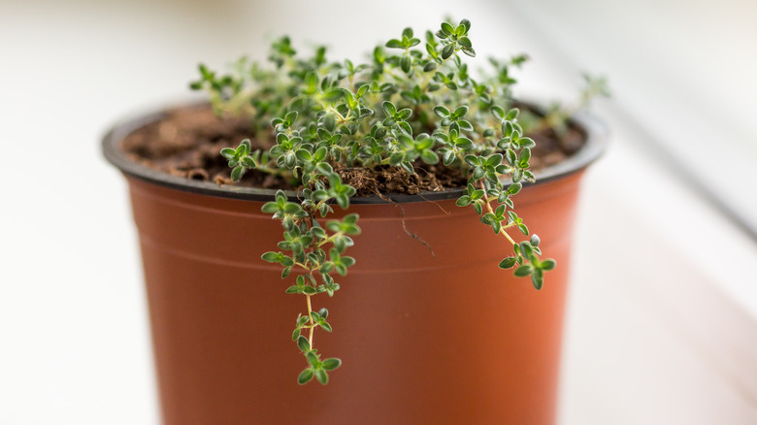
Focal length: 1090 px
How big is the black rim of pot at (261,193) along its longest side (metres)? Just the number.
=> 0.110
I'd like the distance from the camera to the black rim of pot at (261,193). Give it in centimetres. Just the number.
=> 22.4
